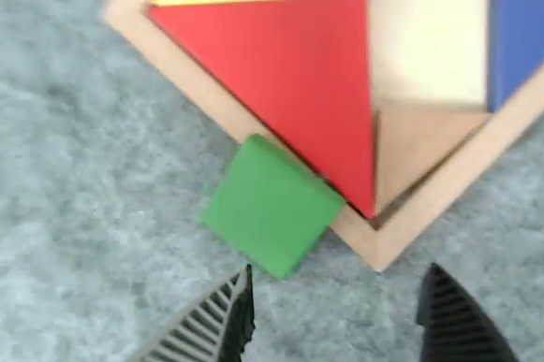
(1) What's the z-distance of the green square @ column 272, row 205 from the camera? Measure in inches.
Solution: approx. 5.1 inches
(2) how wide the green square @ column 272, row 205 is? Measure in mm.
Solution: approx. 34 millimetres
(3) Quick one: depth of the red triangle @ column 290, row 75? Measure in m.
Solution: approx. 0.125 metres
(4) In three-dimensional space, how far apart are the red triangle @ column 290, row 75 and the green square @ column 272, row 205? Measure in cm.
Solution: approx. 3.9 centimetres
